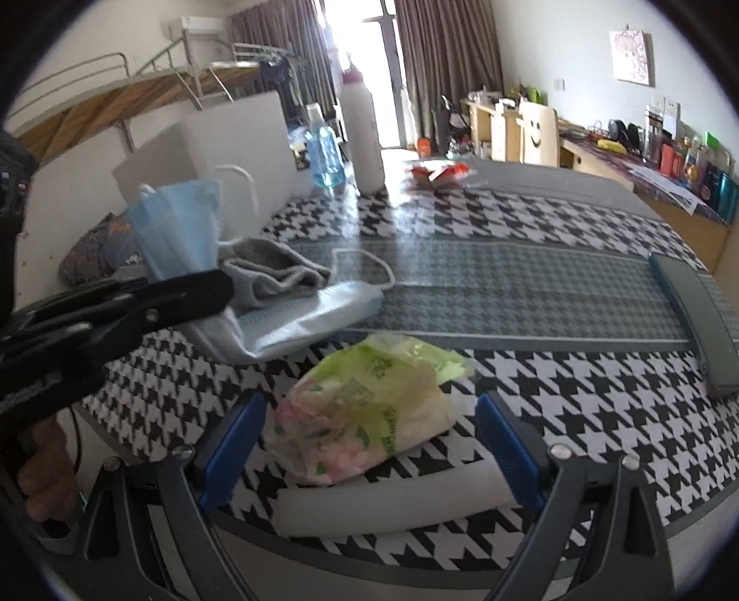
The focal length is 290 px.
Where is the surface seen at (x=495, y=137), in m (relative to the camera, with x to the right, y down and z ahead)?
(0.869, -1.229, 1.547)

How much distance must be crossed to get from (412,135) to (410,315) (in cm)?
388.6

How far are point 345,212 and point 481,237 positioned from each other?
0.15 meters

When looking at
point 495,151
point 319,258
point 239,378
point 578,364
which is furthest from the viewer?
point 495,151

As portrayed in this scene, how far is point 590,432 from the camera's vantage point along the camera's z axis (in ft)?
0.34

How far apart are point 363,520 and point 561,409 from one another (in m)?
0.11

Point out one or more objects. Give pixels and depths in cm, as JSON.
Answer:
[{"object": "white roll", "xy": [393, 502], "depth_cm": 9.6}, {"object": "houndstooth cloth", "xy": [531, 259], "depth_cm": 20.4}]

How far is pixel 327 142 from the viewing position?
349 millimetres

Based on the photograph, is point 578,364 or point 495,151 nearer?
point 578,364

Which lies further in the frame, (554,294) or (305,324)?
(554,294)

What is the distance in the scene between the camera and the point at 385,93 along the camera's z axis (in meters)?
2.88

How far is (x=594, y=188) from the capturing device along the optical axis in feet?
1.03

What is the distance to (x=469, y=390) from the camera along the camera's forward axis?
0.14 m

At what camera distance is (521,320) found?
0.16 meters

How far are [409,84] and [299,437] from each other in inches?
152.25

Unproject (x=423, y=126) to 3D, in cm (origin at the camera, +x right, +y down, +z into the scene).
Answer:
(66.4, -236.1, 293.9)

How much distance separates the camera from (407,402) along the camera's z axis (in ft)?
0.38

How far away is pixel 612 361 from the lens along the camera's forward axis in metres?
0.13
